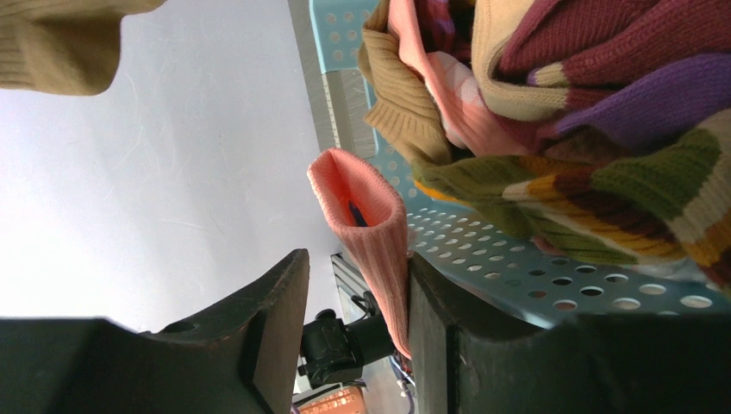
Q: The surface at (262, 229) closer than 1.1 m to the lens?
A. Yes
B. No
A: A
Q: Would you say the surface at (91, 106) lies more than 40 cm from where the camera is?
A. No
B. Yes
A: B
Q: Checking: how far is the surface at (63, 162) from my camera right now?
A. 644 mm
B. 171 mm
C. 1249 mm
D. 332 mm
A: A
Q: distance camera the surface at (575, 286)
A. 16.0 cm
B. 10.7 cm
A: A
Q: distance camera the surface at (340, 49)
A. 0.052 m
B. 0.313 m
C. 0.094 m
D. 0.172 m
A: B
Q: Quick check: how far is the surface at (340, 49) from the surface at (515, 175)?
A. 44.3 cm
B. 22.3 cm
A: B
